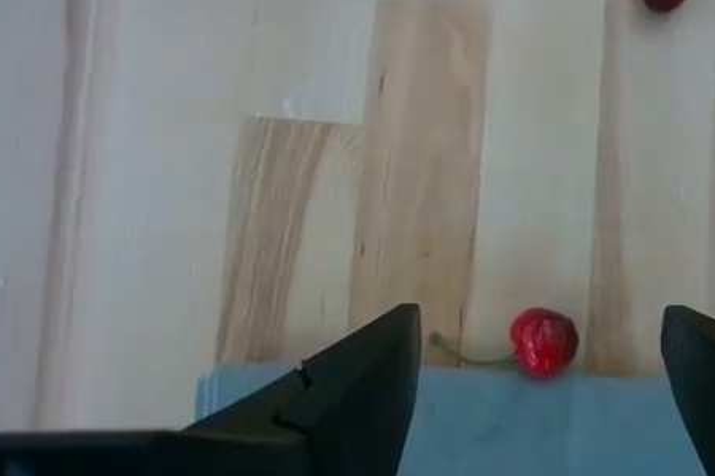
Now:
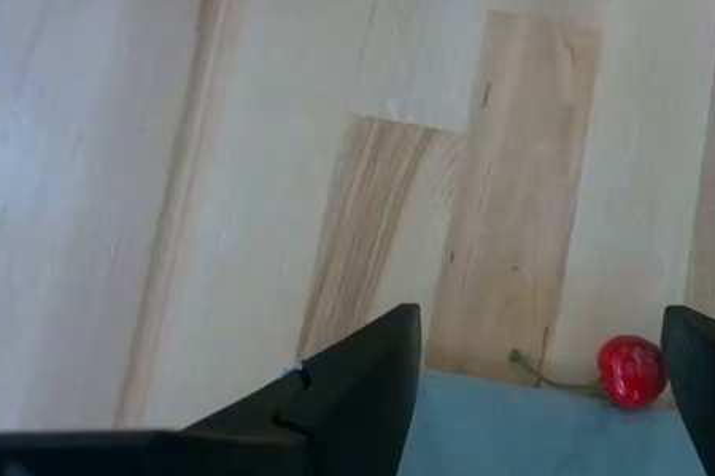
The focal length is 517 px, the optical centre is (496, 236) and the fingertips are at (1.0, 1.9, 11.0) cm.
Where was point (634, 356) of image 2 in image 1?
[544, 327]
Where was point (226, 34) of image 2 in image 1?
[100, 37]
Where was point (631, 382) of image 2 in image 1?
[541, 352]
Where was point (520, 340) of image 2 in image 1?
[437, 323]
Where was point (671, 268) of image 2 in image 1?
[576, 240]
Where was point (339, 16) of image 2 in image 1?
[221, 15]
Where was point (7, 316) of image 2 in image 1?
out of view
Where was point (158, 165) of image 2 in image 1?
[42, 178]
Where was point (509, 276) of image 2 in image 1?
[420, 263]
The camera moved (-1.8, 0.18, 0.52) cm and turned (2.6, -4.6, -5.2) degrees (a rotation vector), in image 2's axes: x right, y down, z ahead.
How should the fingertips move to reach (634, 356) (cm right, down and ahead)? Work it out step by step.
Same point in image 1: (544, 327)
Lens distortion: small
Without the rotation = (544, 327) rotated by (-2.6, 4.6, 5.2) degrees = (577, 358)
Parallax in x = 577 − 634 = -57 px
Pixels from centre = 577 − 496 = 81 px
Depth = (focal length × move right − pixels from centre × move ahead) ÷ parallax = (517 × (-1.8) − 81 × 0.52) ÷ (-57) = (-930.6 − 42.12) ÷ (-57) = -972.72 ÷ (-57) = 17.1 cm
Right of the camera = (x − centre x) × depth ÷ focal length = (634 − 496) × 17.1 ÷ 517 = 4.6 cm
Down from the camera = (y − centre y) × depth ÷ focal length = (356 − 236) × 17.1 ÷ 517 = 4.0 cm
From the fingertips = (right, down, depth) − fingertips = (4.6, 4.0, 17.1) − (1.0, 1.9, 11.0) = (3.6, 2.1, 6.1) cm
Is that point where the fingertips would close? no
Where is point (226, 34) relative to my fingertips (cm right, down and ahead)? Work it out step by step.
Same point in image 1: (100, 37)
Lens distortion: small
Without the rotation = (100, 37) rotated by (-2.6, 4.6, 5.2) degrees = (185, 43)
Parallax in x = 185 − 226 = -41 px
Pixels from centre = 185 − 496 = -311 px
Depth = (focal length × move right − pixels from centre × move ahead) ÷ parallax = (517 × (-1.8) − (-311) × 0.52) ÷ (-41) = (-930.6 − (-161.72)) ÷ (-41) = -768.88 ÷ (-41) = 18.8 cm
Right of the camera ≈ -10.0 cm
Down from the camera ≈ -7.5 cm
From the fingertips = (right, down, depth) − fingertips = (-10.0, -7.5, 18.8) − (1.0, 1.9, 11.0) = (-11.0, -9.4, 7.8) cm
Is that point where the fingertips would close? no
